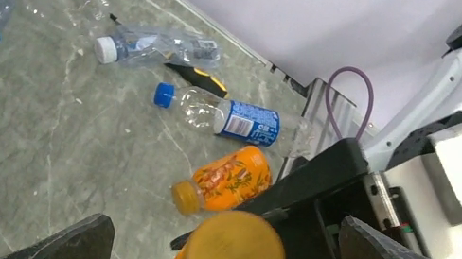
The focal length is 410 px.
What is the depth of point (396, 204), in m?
0.22
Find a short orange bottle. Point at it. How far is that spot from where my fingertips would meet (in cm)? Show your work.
Where the fingertips would meet: at (224, 223), depth ≈ 14.9 cm
Short orange bottle: at (232, 180), depth ≈ 48.5 cm
Ahead = object depth - fingertip depth = 48.5 - 14.9 = 33.6 cm
Right of the fingertips ≈ -0.4 cm
Down from the fingertips ≈ -1.2 cm
Distance = √(ahead² + right² + down²) = √(33.6² + (-0.4)² + (-1.2)²) = 33.6 cm
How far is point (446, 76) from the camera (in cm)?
47.8
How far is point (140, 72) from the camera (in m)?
0.56
